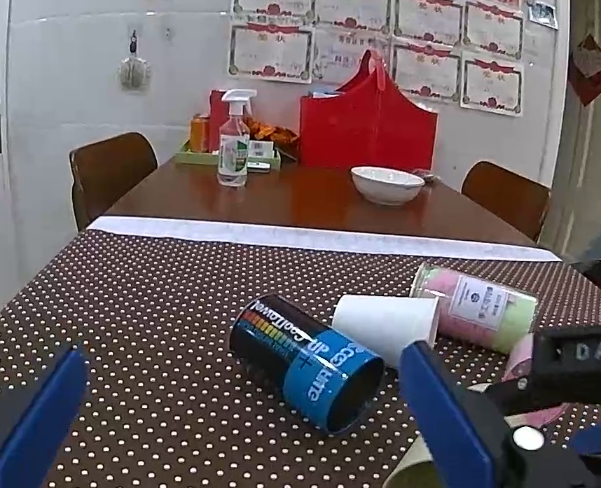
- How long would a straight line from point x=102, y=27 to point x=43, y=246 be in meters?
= 0.87
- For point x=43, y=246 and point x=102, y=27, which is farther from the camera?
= point x=43, y=246
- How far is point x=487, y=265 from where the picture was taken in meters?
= 0.65
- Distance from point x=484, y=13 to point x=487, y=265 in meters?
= 1.17
